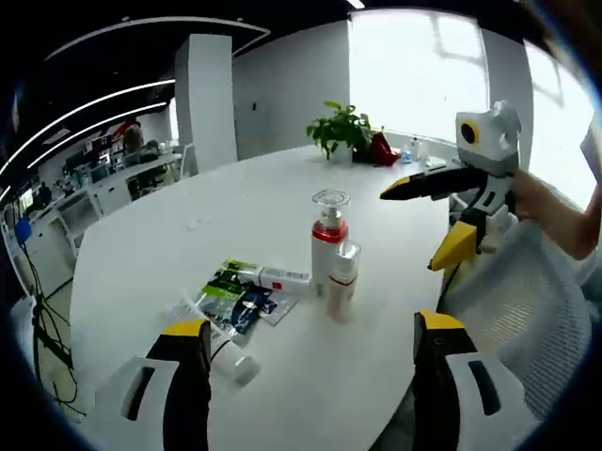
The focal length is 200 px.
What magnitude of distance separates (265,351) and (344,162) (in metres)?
1.037

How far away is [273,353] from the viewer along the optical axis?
0.713ft

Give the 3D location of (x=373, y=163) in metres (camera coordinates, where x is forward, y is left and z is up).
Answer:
(1.077, -0.401, 0.358)

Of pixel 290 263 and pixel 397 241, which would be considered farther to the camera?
pixel 397 241

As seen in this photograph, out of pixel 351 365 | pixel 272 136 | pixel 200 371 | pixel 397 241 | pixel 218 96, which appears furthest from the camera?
pixel 272 136

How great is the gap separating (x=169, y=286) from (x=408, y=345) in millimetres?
418

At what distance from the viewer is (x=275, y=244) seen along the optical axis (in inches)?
16.76

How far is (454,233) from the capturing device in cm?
12.5

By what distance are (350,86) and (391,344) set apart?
2766 millimetres

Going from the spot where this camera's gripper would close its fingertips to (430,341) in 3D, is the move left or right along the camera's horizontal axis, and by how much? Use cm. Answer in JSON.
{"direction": "right", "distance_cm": 6.0}

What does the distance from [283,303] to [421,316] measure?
0.768 ft

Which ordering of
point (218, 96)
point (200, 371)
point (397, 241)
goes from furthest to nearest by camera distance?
point (218, 96)
point (397, 241)
point (200, 371)

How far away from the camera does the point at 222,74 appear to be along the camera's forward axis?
7.045 feet

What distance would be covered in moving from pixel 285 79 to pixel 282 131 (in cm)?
87.6

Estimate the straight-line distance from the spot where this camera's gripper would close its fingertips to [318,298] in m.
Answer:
0.183

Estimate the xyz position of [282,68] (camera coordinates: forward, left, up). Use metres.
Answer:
(2.380, 0.349, 2.449)

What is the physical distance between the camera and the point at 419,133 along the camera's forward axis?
1933mm

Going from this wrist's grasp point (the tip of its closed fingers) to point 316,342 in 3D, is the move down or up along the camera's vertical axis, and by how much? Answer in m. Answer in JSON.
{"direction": "down", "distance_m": 0.105}

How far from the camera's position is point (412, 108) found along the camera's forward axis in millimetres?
1820

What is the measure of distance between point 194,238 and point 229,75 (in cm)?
306.3

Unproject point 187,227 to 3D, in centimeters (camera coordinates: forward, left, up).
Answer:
(49.4, 33.1, -0.7)

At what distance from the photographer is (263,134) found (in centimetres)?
316.5

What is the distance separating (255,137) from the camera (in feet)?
10.781

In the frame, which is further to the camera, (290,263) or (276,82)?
(276,82)

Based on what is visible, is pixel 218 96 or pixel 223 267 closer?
pixel 223 267

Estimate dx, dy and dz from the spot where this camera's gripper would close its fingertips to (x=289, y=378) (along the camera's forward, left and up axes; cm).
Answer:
(6.3, 1.6, -13.3)

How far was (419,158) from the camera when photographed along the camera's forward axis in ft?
4.198
